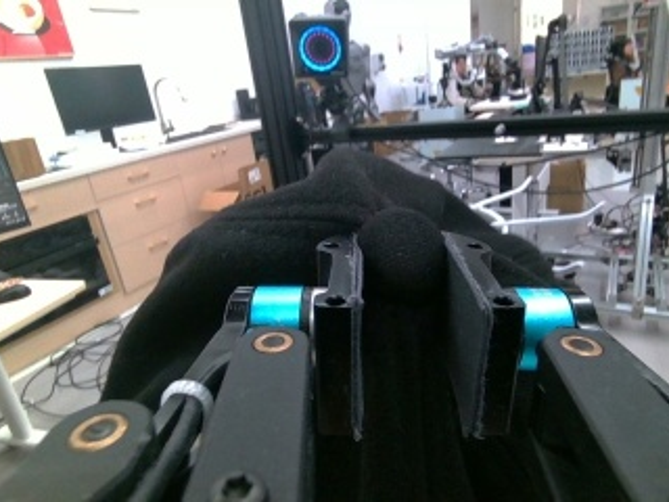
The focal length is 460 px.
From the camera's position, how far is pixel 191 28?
3.456 metres

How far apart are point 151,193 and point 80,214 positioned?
0.447 metres

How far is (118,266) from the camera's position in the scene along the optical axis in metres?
2.607

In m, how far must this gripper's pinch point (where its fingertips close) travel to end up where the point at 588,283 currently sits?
2.482

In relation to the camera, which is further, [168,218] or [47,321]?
[168,218]

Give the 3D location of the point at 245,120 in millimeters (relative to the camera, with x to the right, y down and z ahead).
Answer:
(-736, -1090, 3822)

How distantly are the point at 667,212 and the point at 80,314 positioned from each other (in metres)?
3.124

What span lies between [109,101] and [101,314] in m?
1.356

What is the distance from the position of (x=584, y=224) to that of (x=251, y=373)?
3.306 metres

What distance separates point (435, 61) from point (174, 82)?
2802 millimetres

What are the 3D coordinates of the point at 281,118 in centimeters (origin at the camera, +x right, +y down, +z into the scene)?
(-14.4, -36.1, 124.3)

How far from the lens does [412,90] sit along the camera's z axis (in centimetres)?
484.6

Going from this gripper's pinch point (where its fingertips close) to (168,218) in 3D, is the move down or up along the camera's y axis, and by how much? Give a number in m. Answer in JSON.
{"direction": "up", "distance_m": 0.208}

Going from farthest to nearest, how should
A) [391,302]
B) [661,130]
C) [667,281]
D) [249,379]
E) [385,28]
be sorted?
[385,28] > [667,281] > [661,130] > [391,302] > [249,379]

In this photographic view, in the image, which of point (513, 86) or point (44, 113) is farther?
point (513, 86)

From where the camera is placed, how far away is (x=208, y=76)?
360.8 cm

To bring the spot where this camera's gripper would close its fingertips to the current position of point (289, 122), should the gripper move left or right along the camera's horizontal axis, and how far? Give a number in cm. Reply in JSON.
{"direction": "left", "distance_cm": 13.7}

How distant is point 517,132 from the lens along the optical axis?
3.107 feet

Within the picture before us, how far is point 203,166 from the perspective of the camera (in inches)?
121.09

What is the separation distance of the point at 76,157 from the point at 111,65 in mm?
760

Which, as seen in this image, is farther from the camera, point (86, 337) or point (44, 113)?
point (44, 113)

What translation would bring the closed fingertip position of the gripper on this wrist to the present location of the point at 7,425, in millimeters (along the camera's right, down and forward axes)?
(-1222, 638, 1610)

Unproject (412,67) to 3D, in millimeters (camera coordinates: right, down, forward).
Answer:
(840, -1953, 4800)

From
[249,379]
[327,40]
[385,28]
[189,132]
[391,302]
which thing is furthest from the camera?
[385,28]

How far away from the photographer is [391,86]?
189.34 inches

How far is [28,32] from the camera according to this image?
2.621m

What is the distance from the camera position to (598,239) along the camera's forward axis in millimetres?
2648
